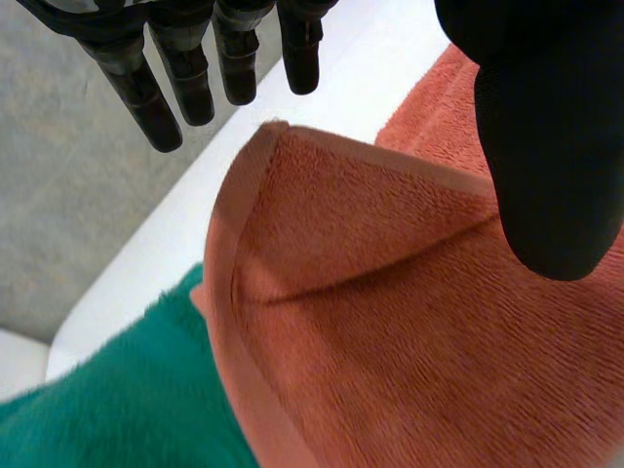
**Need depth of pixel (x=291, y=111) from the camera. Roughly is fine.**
Roughly 0.44 m from the viewpoint.

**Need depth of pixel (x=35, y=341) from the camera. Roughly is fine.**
Roughly 0.53 m from the viewpoint.

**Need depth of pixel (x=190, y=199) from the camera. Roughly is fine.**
Roughly 0.49 m from the viewpoint.

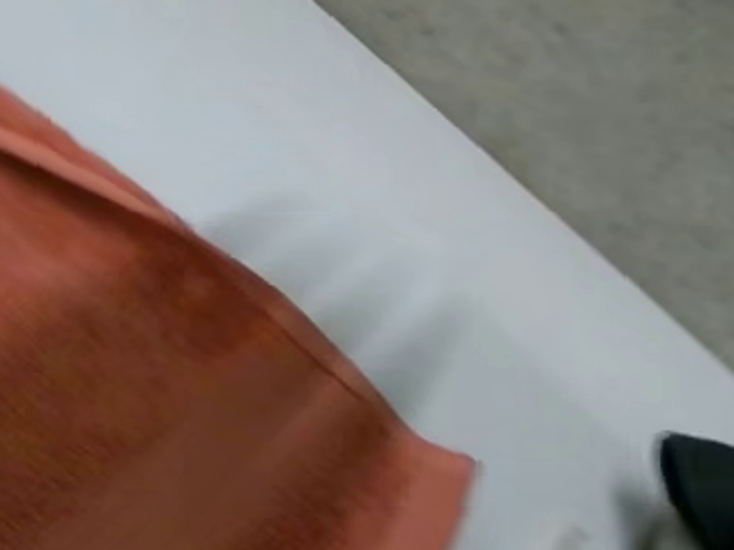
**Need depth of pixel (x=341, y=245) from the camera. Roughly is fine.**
Roughly 0.36 m from the viewpoint.

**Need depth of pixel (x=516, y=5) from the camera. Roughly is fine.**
Roughly 0.52 m from the viewpoint.

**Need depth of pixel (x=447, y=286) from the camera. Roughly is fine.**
Roughly 0.39 m from the viewpoint.

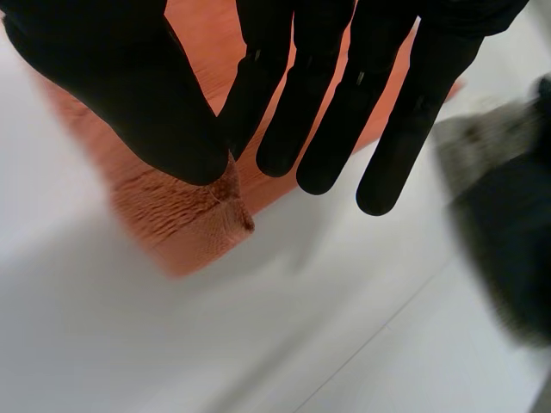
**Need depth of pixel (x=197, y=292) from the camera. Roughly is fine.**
Roughly 0.19 m from the viewpoint.

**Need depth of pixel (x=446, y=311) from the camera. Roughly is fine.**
Roughly 0.25 m from the viewpoint.

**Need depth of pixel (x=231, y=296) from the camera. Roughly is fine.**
Roughly 0.19 m from the viewpoint.

